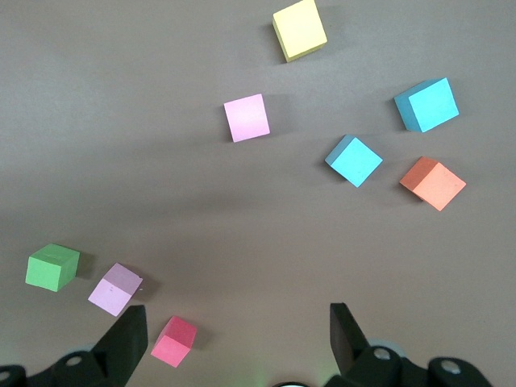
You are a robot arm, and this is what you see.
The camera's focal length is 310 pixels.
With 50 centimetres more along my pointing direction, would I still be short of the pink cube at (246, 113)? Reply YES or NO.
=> NO.
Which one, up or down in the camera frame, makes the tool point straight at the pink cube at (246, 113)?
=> Up.
